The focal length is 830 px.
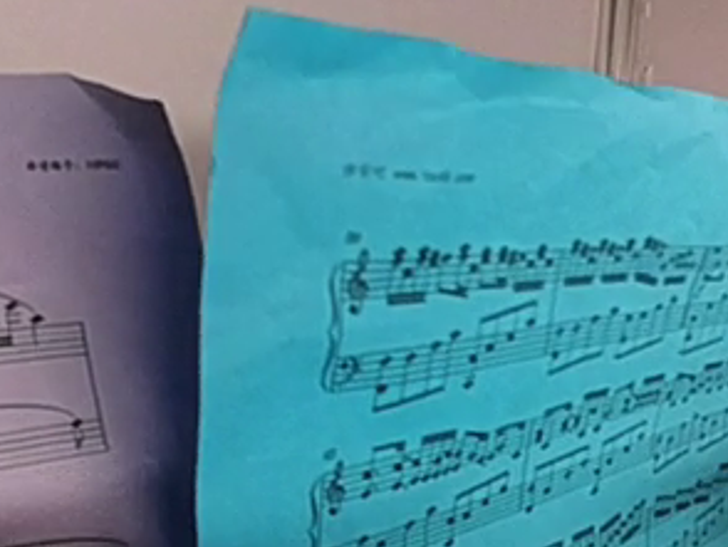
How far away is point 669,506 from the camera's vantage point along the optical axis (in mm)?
227

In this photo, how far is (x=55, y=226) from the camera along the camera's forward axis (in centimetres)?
15.9

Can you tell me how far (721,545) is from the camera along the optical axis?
0.812 feet

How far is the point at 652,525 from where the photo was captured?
0.733 feet

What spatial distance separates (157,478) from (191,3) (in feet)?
1.454

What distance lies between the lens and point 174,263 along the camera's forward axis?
0.172 metres

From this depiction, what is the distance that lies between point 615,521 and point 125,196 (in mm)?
148

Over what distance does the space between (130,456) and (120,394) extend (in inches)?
0.47

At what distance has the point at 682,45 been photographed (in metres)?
0.786

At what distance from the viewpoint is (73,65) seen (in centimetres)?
49.1

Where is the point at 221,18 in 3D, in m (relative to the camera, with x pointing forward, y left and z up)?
(0.552, 0.102, 0.171)

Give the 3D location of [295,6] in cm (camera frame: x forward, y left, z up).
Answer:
(58.6, 5.4, 19.2)

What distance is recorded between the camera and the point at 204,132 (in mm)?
559

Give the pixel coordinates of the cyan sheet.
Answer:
[516, 399]
